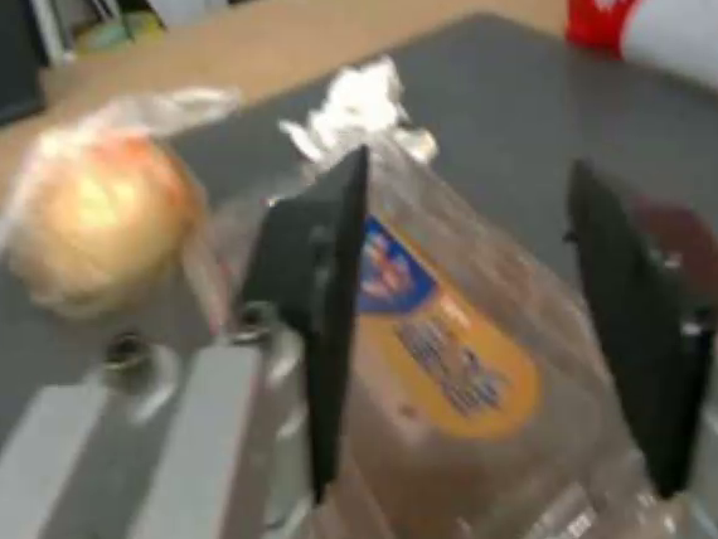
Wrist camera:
Is it the surface at x=135, y=175 or the surface at x=372, y=32 that's closer to the camera? Reply in plain English. That would be the surface at x=135, y=175.
How far does the surface at x=82, y=228 sit from the surface at x=665, y=317? Round it. Reply in plain English. Somewhere around 27 centimetres.
how far behind the surface at x=253, y=404, depth-wise, is the surface at x=438, y=43? Round it. Reply in plain English. That's about 42 centimetres.
Tell me the distance from the camera to the surface at x=276, y=380. Round it. Reply in plain English. Approximately 8 centimetres.
Depth to the surface at x=82, y=228, please. Round it. Reply in plain English. I'd say 29 centimetres.
Is the surface at x=665, y=317 less than 20 centimetres out from the lens? yep
